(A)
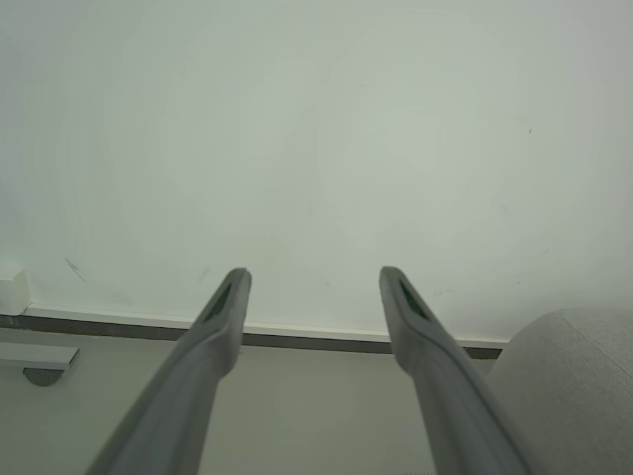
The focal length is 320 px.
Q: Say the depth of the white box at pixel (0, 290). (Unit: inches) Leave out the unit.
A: 23.5
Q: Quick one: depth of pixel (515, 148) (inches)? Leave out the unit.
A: 26.0
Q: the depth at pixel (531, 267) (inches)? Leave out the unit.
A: 31.3
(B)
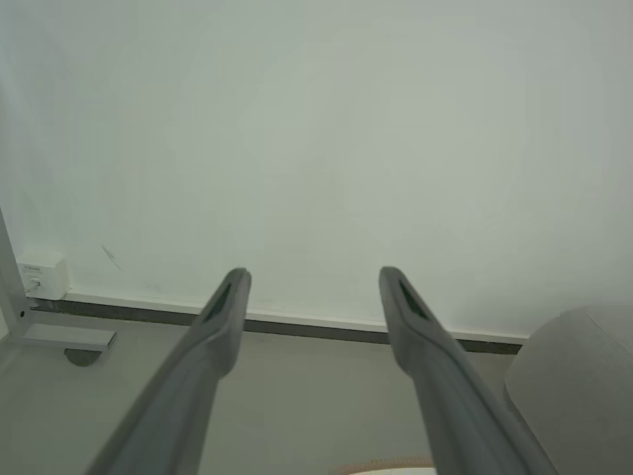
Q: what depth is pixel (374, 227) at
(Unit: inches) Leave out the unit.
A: 28.1
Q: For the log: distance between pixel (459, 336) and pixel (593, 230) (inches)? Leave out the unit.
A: 15.9
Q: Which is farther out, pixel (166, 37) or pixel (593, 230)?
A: pixel (593, 230)
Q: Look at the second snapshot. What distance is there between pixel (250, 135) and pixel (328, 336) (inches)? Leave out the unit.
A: 21.1
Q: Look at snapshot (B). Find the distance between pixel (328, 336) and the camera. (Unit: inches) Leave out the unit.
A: 33.2
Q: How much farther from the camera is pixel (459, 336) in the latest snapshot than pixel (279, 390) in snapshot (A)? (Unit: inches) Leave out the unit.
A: 6.7
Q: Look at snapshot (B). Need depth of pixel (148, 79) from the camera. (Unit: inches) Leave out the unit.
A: 22.0
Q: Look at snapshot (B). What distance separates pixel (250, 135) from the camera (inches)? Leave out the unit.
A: 24.1
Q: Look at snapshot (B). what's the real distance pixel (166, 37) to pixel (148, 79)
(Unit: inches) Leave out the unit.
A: 3.0
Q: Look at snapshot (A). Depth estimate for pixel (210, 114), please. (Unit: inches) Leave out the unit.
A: 22.3
